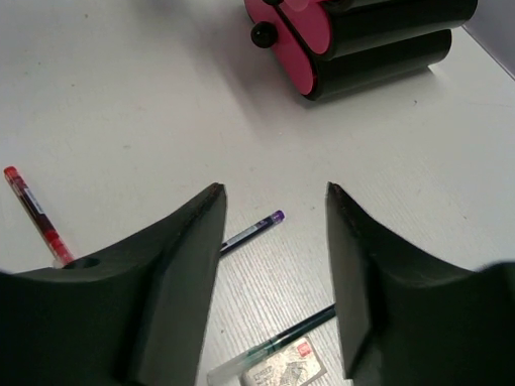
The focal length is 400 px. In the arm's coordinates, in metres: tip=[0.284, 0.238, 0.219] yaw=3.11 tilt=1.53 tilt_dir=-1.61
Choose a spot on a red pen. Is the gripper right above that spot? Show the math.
Red pen: pixel (57, 247)
Spot straight below the gripper: (236, 322)
Offset right in the picture ≈ -0.149 m
Offset up in the picture ≈ 0.047 m
Picture right, in the arm's axes = (cos(yaw), sin(yaw)) = (cos(3.11), sin(3.11)) = (-1.000, 0.032)
Picture up, in the arm's axes = (-sin(yaw), cos(yaw)) = (-0.032, -1.000)
Move = offset right · picture right + offset up · picture up = -0.149 · (-1.000, 0.032) + 0.047 · (-0.032, -1.000) = (0.147, -0.052) m
New position = tip + move = (0.284, 0.238) + (0.147, -0.052) = (0.431, 0.186) m
Length of the move = √(0.147² + (-0.052)²) = 0.156 m
Lined up (within 0.02 m)? 0.156 ≥ 0.02, so no
